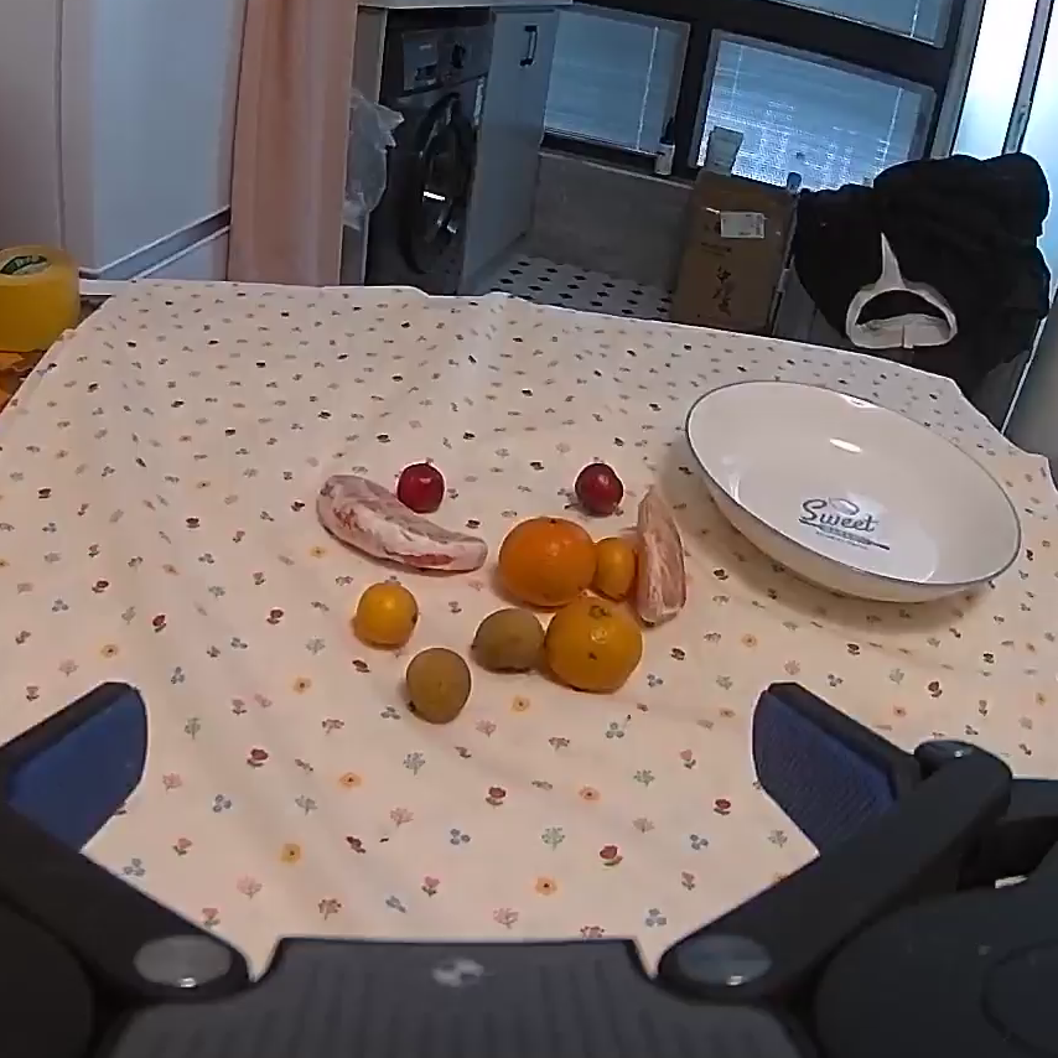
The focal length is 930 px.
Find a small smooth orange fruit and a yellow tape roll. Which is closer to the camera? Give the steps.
Small smooth orange fruit: at (549, 553), depth ≈ 40.9 cm
Yellow tape roll: at (19, 290), depth ≈ 55.9 cm
Depths: 40.9 < 55.9
Answer: small smooth orange fruit
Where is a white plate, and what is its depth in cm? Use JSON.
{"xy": [838, 486], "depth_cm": 53.7}
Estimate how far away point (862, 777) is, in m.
0.10
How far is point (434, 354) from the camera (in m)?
0.63
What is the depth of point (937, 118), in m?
2.50
